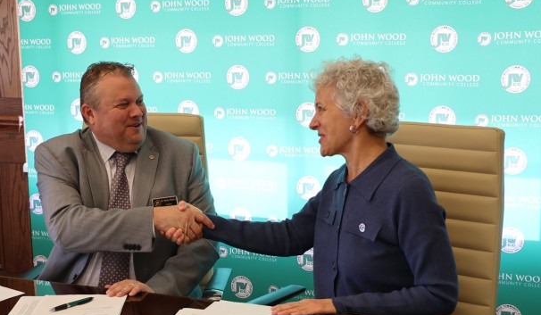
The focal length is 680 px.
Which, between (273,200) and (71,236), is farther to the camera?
(273,200)

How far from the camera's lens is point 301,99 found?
382 cm

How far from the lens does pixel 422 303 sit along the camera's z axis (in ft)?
6.26

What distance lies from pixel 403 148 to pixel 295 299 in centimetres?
160

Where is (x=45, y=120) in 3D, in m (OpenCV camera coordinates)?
(-1.43, -0.23, 4.32)

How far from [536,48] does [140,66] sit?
7.25ft

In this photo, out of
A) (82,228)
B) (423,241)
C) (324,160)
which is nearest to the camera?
(423,241)

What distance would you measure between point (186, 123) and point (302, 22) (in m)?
1.20

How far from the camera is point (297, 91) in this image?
382 centimetres

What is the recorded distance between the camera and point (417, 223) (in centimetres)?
197

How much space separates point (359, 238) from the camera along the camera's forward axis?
2.10 m

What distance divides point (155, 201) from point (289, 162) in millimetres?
1543

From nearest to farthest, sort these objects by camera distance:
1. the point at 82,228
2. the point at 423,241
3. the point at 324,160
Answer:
the point at 423,241, the point at 82,228, the point at 324,160

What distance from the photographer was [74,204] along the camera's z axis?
243 centimetres

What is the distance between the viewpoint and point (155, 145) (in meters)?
2.63

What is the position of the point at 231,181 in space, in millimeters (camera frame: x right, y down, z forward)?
(-228, 142, 4016)

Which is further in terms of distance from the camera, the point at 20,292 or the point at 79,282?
the point at 79,282

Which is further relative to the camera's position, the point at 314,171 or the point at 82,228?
the point at 314,171

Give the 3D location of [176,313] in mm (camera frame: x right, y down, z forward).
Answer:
(-250, 415, 1815)

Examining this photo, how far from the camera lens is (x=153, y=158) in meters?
2.59

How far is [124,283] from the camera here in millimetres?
2016

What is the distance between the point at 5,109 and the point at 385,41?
8.03 ft

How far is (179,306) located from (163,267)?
681mm
